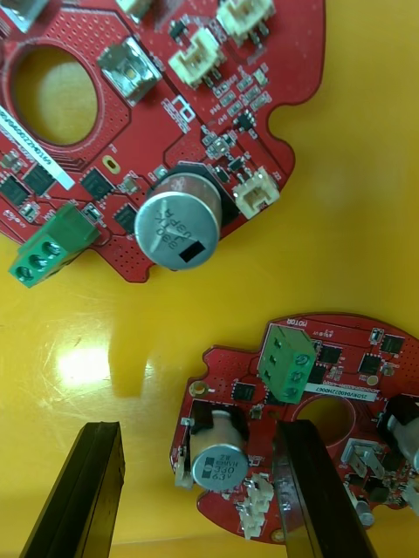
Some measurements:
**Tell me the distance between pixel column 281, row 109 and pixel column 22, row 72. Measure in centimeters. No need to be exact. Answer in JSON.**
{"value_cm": 6}

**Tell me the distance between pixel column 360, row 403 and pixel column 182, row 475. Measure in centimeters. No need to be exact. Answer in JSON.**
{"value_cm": 6}

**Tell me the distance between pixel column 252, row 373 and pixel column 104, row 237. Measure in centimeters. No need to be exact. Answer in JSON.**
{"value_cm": 6}

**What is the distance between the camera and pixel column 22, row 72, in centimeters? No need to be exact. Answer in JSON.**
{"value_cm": 7}

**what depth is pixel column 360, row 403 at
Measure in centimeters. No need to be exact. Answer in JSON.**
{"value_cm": 11}

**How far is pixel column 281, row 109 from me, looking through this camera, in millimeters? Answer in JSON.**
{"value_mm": 78}

